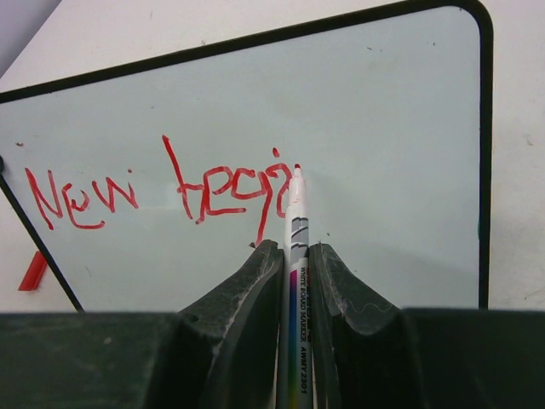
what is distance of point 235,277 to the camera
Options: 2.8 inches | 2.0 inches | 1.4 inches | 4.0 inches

4.0 inches

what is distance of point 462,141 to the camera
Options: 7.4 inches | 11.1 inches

7.4 inches

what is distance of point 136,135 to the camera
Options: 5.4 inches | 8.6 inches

8.6 inches

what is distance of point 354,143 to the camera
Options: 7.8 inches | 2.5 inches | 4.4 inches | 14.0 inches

7.8 inches

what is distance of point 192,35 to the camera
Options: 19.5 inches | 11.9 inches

19.5 inches

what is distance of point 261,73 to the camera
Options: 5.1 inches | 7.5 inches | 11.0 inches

7.5 inches

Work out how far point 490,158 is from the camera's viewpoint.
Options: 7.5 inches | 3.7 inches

7.5 inches

